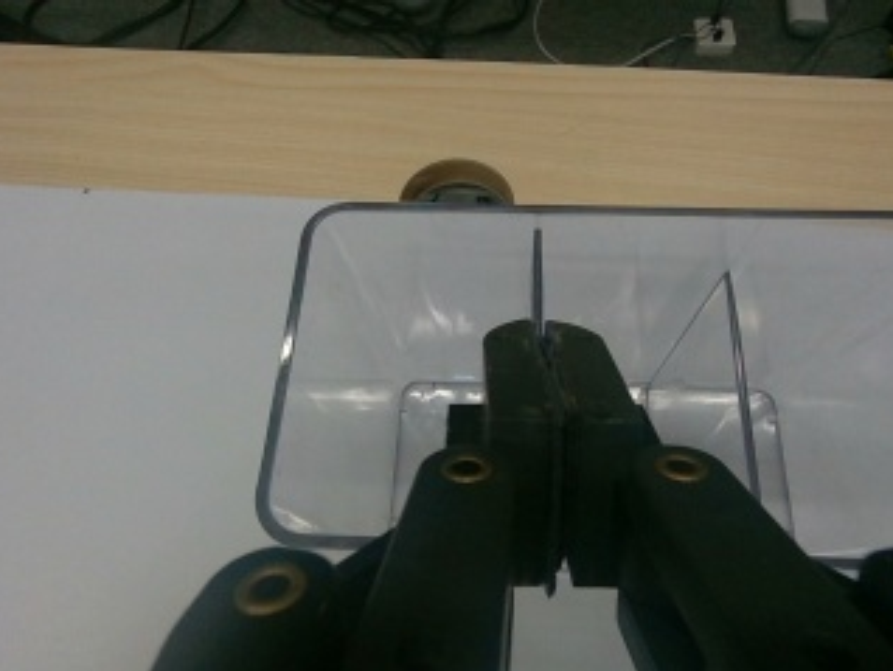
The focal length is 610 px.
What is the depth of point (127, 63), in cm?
29.9
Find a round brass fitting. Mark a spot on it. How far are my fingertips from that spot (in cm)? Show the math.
Where the fingertips would meet: pixel (533, 371), depth ≈ 11.2 cm
Round brass fitting: pixel (456, 183), depth ≈ 26.8 cm
Forward = object depth − fingertip depth = 26.8 − 11.2 = 15.6 cm
Right of the fingertips ≈ -2.1 cm
Down from the fingertips ≈ -7.3 cm
Straight-line distance = √(forward² + right² + down²) = √(15.6² + (-2.1)² + (-7.3)²) = 17.4 cm
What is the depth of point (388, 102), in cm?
28.4
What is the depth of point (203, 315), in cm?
21.9
